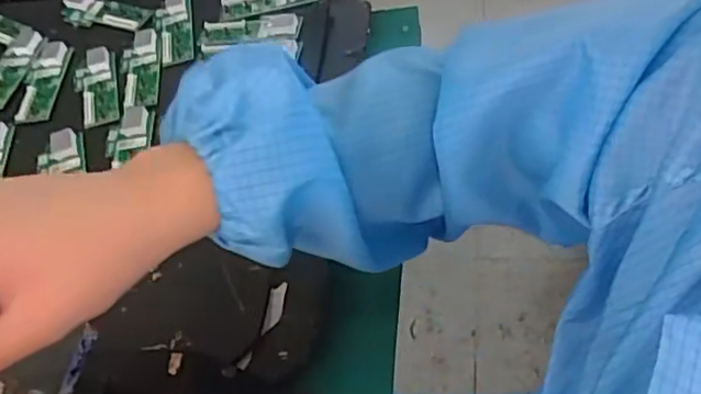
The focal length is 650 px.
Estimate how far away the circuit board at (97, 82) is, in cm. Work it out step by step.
Opposite edges: (91, 48), (103, 125)
Physical size ~ 7.2 cm
Size in the image = sqrt((103 - 91)**2 + (125 - 48)**2) = 78 px
Distance = focal length * physical size / size in the image = 650 * 7.2 / 78 = 60.0 cm
